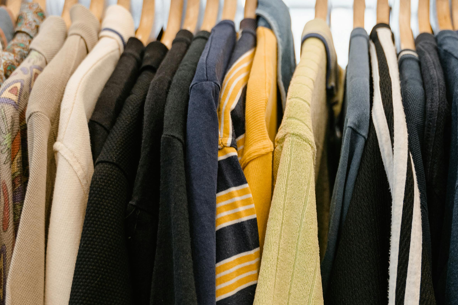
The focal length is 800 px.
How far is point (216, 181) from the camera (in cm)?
59.2
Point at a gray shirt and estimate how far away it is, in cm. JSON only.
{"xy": [350, 142], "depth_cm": 60.9}
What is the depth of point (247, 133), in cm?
62.3
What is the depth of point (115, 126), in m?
0.608
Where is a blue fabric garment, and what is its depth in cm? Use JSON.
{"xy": [205, 222], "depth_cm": 57.1}
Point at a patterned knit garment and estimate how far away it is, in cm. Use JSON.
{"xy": [232, 285], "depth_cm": 58.4}
